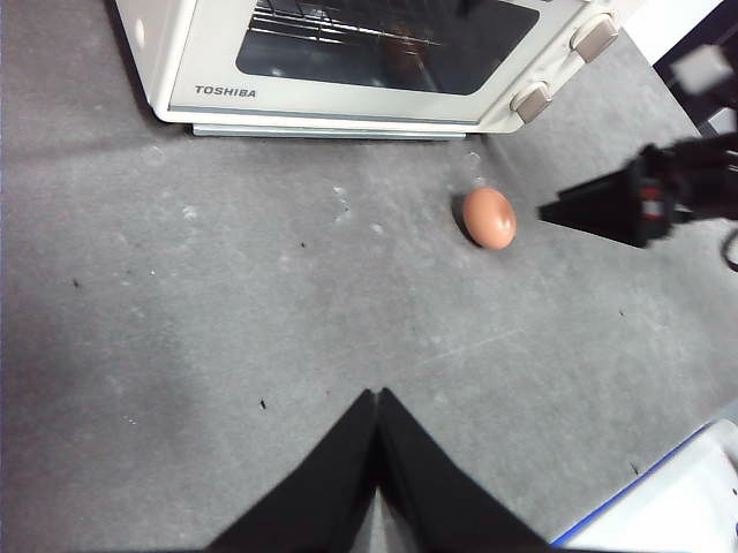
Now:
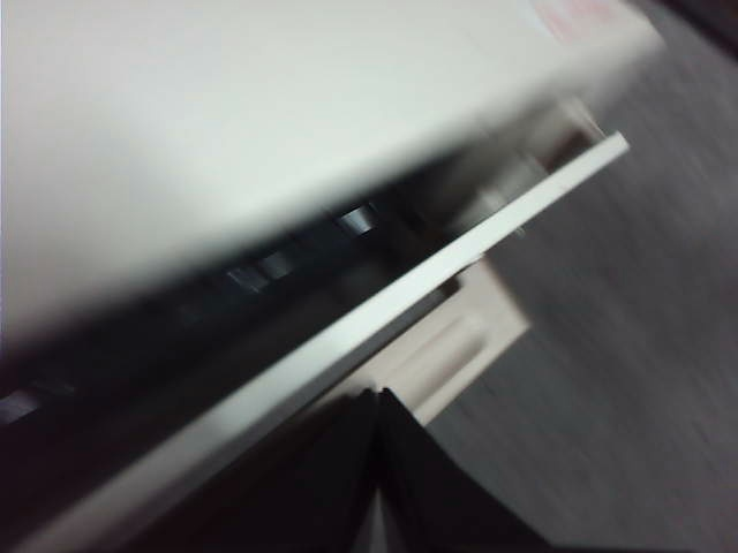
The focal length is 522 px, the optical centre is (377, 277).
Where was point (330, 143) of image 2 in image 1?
out of view
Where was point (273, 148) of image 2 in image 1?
out of view
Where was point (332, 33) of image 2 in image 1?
out of view
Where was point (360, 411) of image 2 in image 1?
on the gripper
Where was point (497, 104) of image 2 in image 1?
out of view
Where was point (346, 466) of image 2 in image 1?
on the gripper
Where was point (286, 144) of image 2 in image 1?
out of view
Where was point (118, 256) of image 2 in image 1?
out of view
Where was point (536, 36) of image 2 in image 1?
out of view
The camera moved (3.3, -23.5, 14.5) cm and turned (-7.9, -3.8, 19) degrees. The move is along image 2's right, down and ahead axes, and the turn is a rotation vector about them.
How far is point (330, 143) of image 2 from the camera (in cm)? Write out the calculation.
In image 1: out of view, so can't triangulate
Depth ≈ 13.0 cm
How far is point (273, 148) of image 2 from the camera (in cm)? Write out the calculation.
In image 1: out of view, so can't triangulate
Depth ≈ 12.5 cm
